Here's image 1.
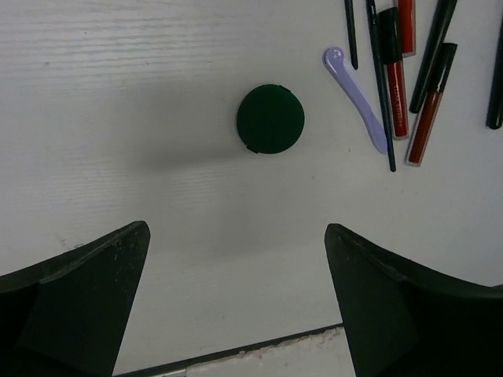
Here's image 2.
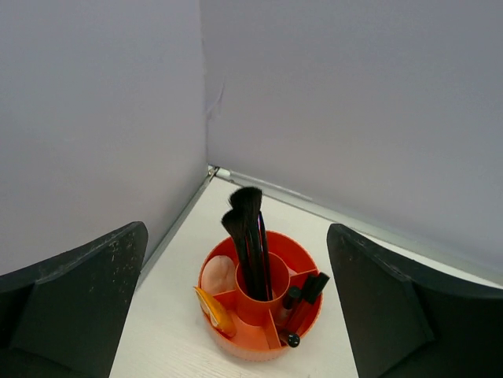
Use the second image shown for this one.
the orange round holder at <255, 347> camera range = 36.9 cm
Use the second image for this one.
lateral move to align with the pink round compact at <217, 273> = Left: 3.3 cm
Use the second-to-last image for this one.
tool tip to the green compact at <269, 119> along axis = 10.6 cm
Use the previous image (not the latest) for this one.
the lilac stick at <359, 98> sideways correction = Right: 9.3 cm
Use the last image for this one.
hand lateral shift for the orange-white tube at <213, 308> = Left: 3.3 cm
